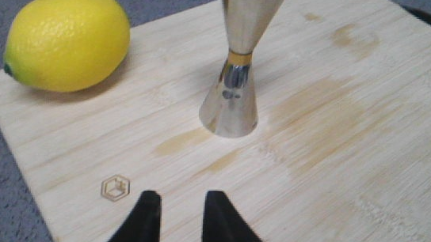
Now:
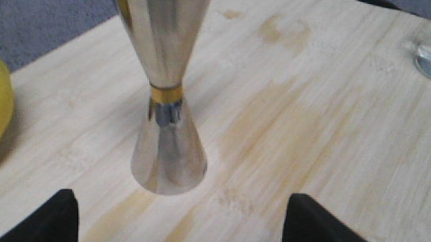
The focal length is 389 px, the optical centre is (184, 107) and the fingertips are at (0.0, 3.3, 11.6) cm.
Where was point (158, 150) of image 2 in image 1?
[221, 102]
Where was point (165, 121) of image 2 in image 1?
[232, 79]
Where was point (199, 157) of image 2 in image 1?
[252, 116]
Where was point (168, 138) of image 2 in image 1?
[231, 94]
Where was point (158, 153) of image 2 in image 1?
[222, 103]
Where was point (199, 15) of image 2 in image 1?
[276, 4]
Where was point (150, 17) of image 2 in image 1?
out of view
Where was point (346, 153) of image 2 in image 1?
[374, 142]
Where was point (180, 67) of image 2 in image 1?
[253, 41]
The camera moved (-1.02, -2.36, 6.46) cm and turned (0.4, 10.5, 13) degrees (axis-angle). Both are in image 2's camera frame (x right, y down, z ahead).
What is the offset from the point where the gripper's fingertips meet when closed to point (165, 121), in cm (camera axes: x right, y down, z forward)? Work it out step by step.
In image 1: (232, 79)
Lens distortion: small
With the camera's turn undone = (232, 79) rotated by (-0.4, -10.5, -13) degrees = (154, 80)
Disparity in y = 80 - 121 = -41 px
Pixels from centre = 80 - 107 = -27 px
Depth = (focal length * move down - pixels from centre * move ahead) / disparity = (389 * (-2.36) - (-27) * 6.46) / (-41) = (-918.04 - (-174.42)) / (-41) = -743.62 / (-41) = 18.1 cm
Right of the camera = (x - centre x) * depth / focal length = (165 - 184) * 18.1 / 389 = -0.9 cm
Down from the camera = (y - centre y) * depth / focal length = (121 - 107) * 18.1 / 389 = 0.7 cm
Offset = (right, down, depth) - fingertips = (-0.9, 0.7, 18.1) - (0.0, 3.3, 11.6) = (-0.9, -2.6, 6.5) cm
Between the fingers? no
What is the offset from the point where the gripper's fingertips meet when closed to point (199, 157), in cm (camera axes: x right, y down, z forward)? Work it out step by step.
In image 1: (252, 116)
Lens distortion: small
With the camera's turn undone = (252, 116) rotated by (-0.4, -10.5, -13) degrees = (181, 111)
Disparity in y = 111 - 157 = -46 px
Pixels from centre = 111 - 107 = 4 px
Depth = (focal length * move down - pixels from centre * move ahead) / disparity = (389 * (-2.36) - 4 * 6.46) / (-46) = (-918.04 - 25.84) / (-46) = -943.88 / (-46) = 20.5 cm
Right of the camera = (x - centre x) * depth / focal length = (199 - 184) * 20.5 / 389 = 0.8 cm
Down from the camera = (y - centre y) * depth / focal length = (157 - 107) * 20.5 / 389 = 2.6 cm
Offset = (right, down, depth) - fingertips = (0.8, 2.6, 20.5) - (0.0, 3.3, 11.6) = (0.8, -0.7, 8.9) cm
Between the fingers? no
